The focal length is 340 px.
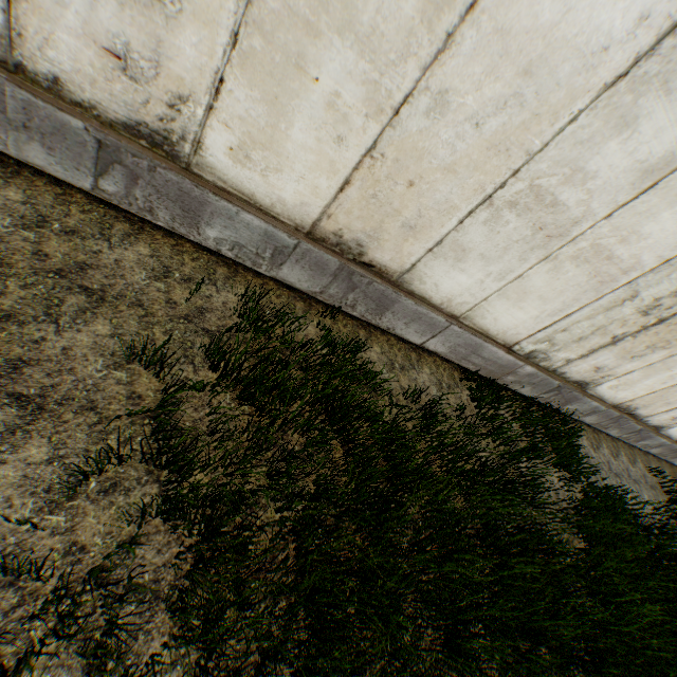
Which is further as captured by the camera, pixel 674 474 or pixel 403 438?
pixel 674 474

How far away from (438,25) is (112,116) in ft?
8.24

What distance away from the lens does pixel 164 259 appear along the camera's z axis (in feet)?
11.2

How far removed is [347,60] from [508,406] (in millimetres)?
5456

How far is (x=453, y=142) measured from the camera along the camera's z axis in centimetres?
287

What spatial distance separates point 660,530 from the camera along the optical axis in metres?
7.07

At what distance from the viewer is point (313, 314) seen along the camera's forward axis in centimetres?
432

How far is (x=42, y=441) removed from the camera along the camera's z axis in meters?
2.15

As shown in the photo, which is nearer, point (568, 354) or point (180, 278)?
point (180, 278)

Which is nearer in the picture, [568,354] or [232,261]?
[232,261]

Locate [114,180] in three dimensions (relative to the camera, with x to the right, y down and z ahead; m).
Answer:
(-2.00, -1.41, 3.03)

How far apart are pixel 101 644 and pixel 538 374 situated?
631 cm

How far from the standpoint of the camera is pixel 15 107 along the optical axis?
257 centimetres

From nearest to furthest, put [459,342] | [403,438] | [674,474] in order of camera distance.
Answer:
1. [403,438]
2. [459,342]
3. [674,474]

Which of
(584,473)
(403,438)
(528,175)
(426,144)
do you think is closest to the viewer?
(426,144)

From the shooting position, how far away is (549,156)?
2977 mm

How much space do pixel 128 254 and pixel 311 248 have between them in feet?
5.78

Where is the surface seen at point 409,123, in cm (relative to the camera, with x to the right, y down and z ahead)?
(58, -175, 275)

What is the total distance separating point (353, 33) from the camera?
2.30 metres

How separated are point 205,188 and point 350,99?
148cm

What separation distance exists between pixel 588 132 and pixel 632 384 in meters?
5.45

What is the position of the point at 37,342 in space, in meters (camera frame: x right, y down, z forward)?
(-2.14, 0.03, 2.41)

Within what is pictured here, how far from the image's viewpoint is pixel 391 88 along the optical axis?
2557 mm
